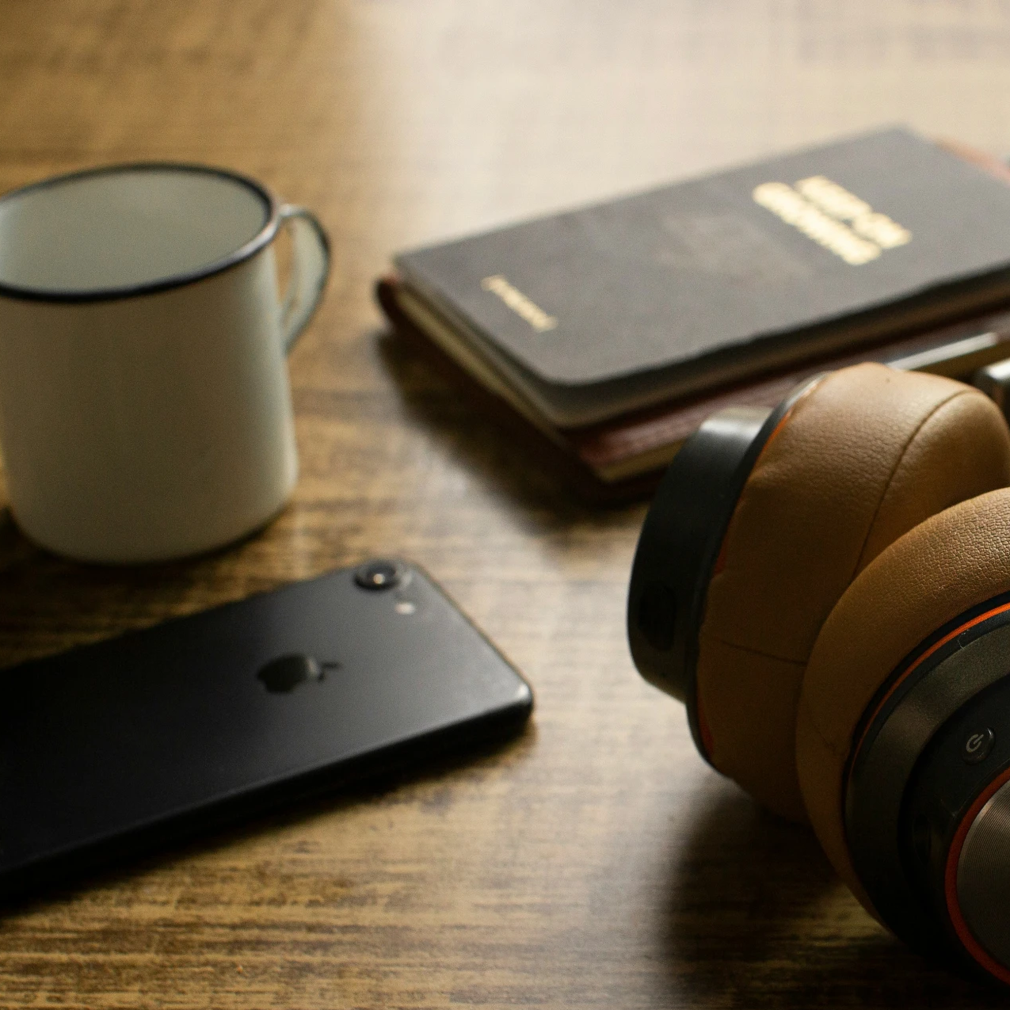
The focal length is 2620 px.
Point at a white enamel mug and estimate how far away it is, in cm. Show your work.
Pixel: (139, 353)
Edges: (131, 167), (150, 560)
Size in pixels = sqrt((150 - 131)^2 + (560 - 167)^2) = 393 px
Actual size ≈ 8.0 cm
Distance from the camera = focal length * actual size / size in pixels = 2620 * 8.0 / 393 = 53.3 cm
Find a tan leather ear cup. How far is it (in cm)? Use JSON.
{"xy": [998, 569], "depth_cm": 41.1}
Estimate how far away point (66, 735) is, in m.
0.484
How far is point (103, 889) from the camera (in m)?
0.461
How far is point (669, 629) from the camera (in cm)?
44.8
